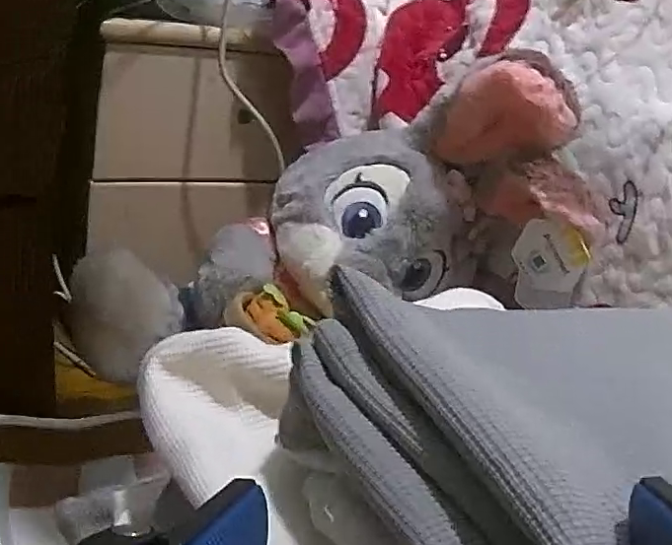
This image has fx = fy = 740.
excess range of the spot at column 102, row 228 relative to the spot at column 522, row 173 = 167mm
excess range of the spot at column 153, row 41 relative to the spot at column 180, row 314 = 116mm
farther target (the spot at column 253, row 279, the spot at column 171, row 120) = The spot at column 171, row 120
the spot at column 253, row 279 ↔ the spot at column 522, row 173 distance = 254mm
Euclidean distance the spot at column 153, row 41 to the spot at column 102, row 228 = 205mm
